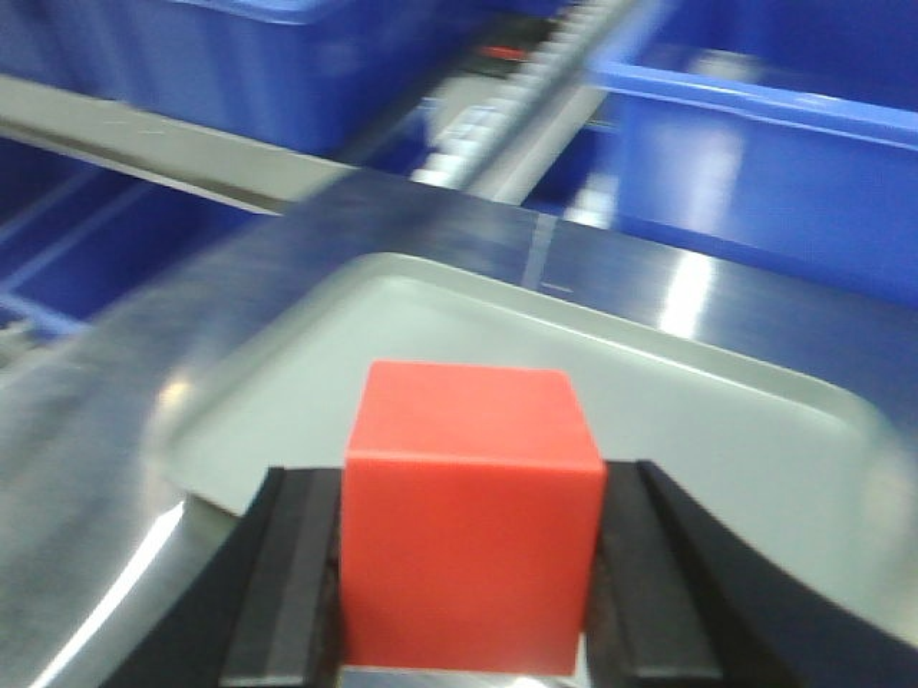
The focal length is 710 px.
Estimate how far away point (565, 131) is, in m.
0.732
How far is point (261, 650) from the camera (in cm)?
7.4
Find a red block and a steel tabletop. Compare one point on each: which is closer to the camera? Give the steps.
Red block: at (472, 508), depth ≈ 9.2 cm
Steel tabletop: at (86, 416), depth ≈ 41.0 cm
Comparison: 9.2 < 41.0
Closer to the camera: red block
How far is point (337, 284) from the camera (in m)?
0.504
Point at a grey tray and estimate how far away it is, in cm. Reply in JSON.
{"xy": [717, 416], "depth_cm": 41.5}
